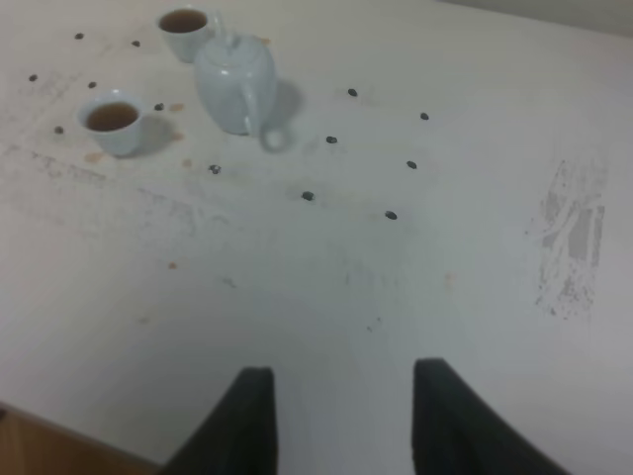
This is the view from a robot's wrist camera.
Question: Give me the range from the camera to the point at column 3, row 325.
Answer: 41.6 centimeters.

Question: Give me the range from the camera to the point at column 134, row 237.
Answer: 46.4 centimeters.

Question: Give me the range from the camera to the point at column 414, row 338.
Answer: 41.2 centimeters.

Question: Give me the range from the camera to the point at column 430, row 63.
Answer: 60.2 centimeters.

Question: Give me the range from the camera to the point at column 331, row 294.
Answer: 43.4 centimeters.

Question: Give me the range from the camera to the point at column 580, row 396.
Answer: 38.9 centimeters.

